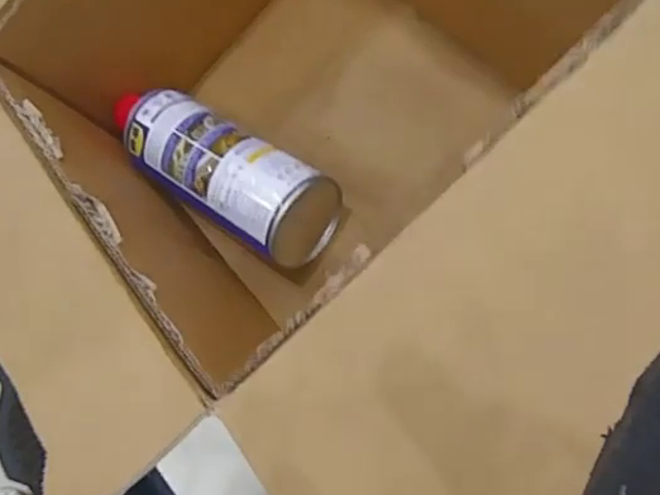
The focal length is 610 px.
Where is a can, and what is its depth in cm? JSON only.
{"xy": [232, 174], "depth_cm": 37.9}
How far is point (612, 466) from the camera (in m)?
0.095
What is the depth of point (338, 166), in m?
0.423
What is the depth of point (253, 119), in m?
0.460
